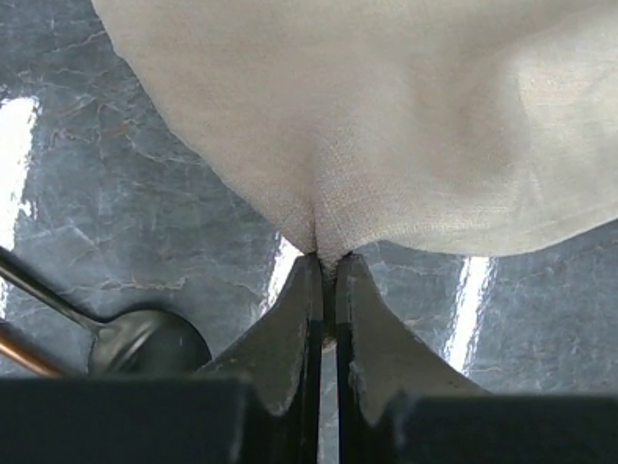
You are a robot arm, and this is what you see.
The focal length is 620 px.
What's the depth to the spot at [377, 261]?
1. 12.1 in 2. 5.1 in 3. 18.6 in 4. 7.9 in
1
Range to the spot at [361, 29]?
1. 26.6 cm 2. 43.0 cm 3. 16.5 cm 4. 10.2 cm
1
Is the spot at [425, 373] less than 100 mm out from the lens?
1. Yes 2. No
1
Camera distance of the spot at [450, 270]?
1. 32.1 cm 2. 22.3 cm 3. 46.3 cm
1
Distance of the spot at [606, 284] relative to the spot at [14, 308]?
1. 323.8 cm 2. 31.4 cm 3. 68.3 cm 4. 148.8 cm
2
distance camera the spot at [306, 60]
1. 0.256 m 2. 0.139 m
1
